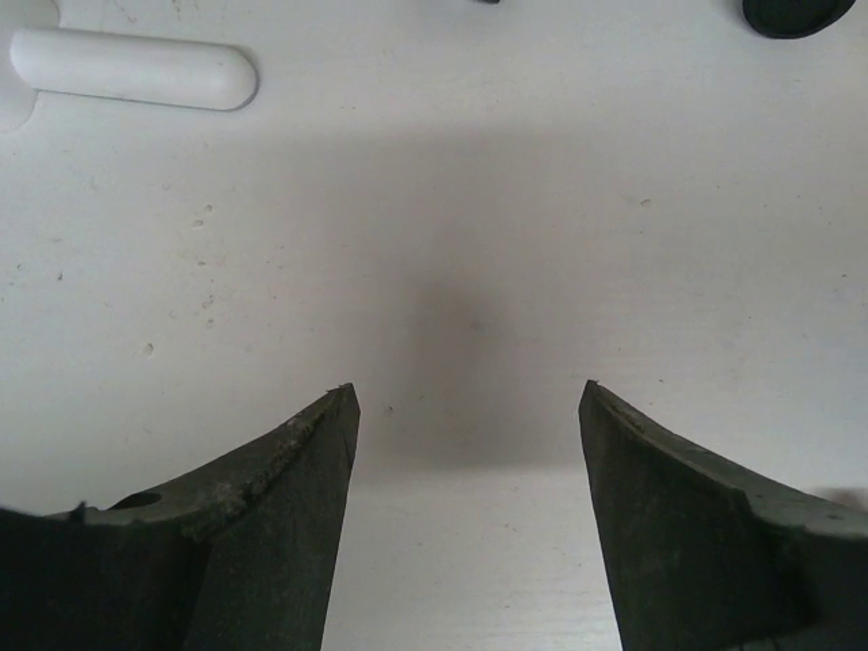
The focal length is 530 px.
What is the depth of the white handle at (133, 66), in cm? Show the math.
Actual span ≈ 2.5 cm
Edges: (130, 99), (136, 37)
Apparent span = sqrt((136 - 130)^2 + (99 - 37)^2) = 62 px
Distance from the camera = focal length * actual span / apparent span = 530 * 2.5 / 62 = 21.4 cm
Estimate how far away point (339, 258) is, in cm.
20.9
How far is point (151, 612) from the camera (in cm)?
5.4
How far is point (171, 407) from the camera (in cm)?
20.5
